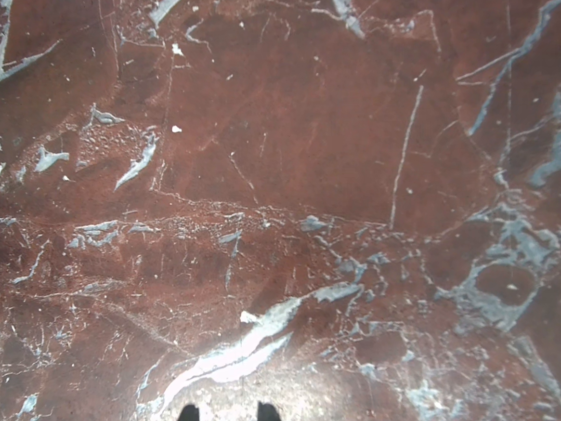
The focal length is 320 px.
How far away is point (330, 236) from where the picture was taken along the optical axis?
16.2 cm

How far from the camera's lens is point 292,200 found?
0.165 meters

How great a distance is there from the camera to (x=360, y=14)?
16.8cm

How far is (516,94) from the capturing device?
0.521 feet

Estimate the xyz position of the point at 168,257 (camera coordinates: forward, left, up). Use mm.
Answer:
(169, 62, -24)

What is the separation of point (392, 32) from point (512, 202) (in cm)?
8.7

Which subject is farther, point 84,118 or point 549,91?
point 84,118

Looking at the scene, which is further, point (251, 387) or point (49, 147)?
point (49, 147)

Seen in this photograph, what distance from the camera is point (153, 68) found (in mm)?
177

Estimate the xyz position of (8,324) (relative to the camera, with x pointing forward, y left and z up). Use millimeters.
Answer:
(176, 173, -67)

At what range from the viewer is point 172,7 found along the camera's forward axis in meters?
0.178

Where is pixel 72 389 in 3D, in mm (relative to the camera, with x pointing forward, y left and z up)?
(169, 124, -99)

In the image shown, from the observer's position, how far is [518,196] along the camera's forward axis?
15.6 centimetres

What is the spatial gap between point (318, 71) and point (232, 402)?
16.1 cm

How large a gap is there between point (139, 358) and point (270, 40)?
0.565 ft

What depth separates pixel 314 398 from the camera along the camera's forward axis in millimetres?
157

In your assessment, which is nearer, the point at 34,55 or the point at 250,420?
the point at 250,420

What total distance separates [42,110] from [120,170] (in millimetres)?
67

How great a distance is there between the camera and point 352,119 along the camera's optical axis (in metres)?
0.165

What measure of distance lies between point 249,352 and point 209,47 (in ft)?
0.492

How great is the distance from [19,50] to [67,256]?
126 millimetres
